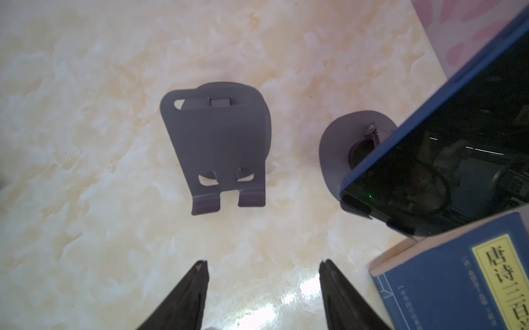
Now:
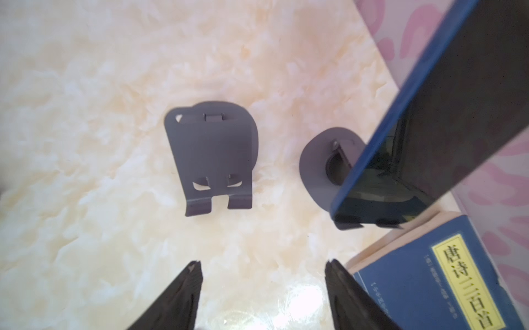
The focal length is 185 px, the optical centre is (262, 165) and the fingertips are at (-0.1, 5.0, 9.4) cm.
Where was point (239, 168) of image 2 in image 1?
[250, 160]
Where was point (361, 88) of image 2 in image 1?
[393, 62]
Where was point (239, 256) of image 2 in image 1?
[252, 254]
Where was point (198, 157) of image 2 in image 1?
[203, 149]
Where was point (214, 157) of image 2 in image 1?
[222, 148]
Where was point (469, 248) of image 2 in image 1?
[518, 250]
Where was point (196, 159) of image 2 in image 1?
[201, 152]
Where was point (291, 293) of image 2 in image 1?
[308, 293]
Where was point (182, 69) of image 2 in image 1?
[183, 45]
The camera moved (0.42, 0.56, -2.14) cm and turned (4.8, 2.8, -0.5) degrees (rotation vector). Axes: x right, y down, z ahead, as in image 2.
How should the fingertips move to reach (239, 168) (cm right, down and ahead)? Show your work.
Same point in image 1: (250, 160)
Lens distortion: small
Without the rotation = (250, 160) rotated by (-4.8, -2.8, 0.5) degrees = (241, 175)
Parallax in y = 175 - 168 = 7 px, too small to triangulate
Estimated depth ≈ 15.4 cm
Right of the camera = (x - centre x) * depth / focal length = (239 - 262) * 15.4 / 185 = -1.9 cm
Down from the camera = (y - centre y) * depth / focal length = (168 - 165) * 15.4 / 185 = 0.2 cm
From the fingertips = (right, down, depth) - fingertips = (-1.9, 0.2, 15.4) - (-0.1, 5.0, 9.4) = (-1.8, -4.8, 6.0) cm
Between the fingers? no
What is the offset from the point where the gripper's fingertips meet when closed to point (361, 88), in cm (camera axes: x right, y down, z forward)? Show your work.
Same point in image 1: (393, 62)
Lens distortion: small
Without the rotation = (393, 62) rotated by (-4.8, -2.8, 0.5) degrees = (376, 85)
Parallax in x = 376 - 361 = 15 px
Pixels from centre = 376 - 262 = 114 px
Depth = (focal length * move right - pixels from centre * move ahead) / parallax = (185 * 0.42 - 114 * (-2.14)) / 15 = (77.7 - (-243.96)) / 15 = 321.66 / 15 = 21.4 cm
Right of the camera ≈ 11.4 cm
Down from the camera ≈ -8.4 cm
From the fingertips = (right, down, depth) - fingertips = (11.4, -8.4, 21.4) - (-0.1, 5.0, 9.4) = (11.5, -13.4, 12.0) cm
Between the fingers? no
